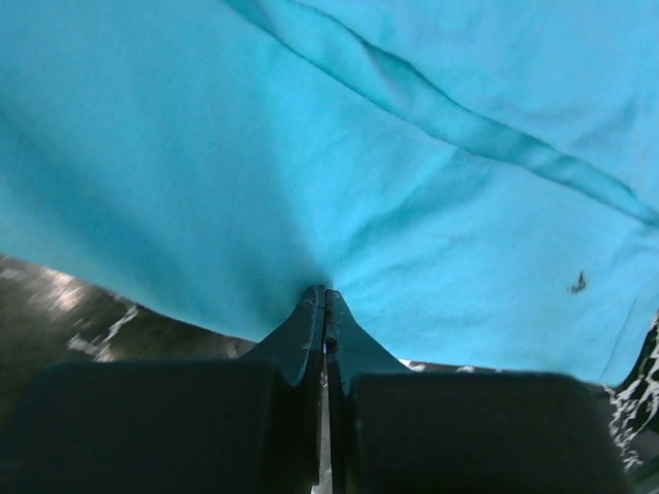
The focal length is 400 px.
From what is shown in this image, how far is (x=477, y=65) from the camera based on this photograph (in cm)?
14.4

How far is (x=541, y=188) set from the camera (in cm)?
17.4

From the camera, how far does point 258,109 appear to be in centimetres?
12.2

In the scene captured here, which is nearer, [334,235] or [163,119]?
[163,119]

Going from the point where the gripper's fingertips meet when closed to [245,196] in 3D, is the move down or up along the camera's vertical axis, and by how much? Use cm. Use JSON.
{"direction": "up", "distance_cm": 3.7}

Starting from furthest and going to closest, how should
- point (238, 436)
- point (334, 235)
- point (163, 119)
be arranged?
point (334, 235) → point (163, 119) → point (238, 436)

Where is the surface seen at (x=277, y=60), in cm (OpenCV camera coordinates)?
(-1.6, -5.7, 12.0)

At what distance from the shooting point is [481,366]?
0.638 feet

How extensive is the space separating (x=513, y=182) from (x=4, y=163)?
173mm

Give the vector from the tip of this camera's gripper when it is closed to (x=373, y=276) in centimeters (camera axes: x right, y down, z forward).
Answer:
(1.8, -1.0, 0.5)

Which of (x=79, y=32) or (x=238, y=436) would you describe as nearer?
(x=238, y=436)

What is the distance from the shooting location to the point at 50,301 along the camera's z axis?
0.119 meters

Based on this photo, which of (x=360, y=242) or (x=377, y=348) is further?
(x=360, y=242)

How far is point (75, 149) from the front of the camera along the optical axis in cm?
10.8

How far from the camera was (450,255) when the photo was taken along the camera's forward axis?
165 millimetres

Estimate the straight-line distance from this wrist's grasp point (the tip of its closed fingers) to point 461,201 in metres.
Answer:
0.067

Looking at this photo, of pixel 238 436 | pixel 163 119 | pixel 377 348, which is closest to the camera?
pixel 238 436

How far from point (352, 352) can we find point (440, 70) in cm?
10.5

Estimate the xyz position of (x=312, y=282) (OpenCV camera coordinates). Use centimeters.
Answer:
(-0.7, 1.1, 14.6)

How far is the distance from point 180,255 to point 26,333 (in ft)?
0.165

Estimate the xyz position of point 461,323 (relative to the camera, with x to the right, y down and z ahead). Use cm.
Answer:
(5.9, 3.3, 18.1)

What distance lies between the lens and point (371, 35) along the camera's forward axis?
0.127m

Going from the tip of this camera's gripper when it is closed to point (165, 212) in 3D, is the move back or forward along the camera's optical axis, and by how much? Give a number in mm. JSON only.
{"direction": "back", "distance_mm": 28}

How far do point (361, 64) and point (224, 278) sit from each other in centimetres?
8.4

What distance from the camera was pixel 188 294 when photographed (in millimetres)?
131

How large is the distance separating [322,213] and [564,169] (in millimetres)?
115

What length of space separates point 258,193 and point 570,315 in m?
0.176
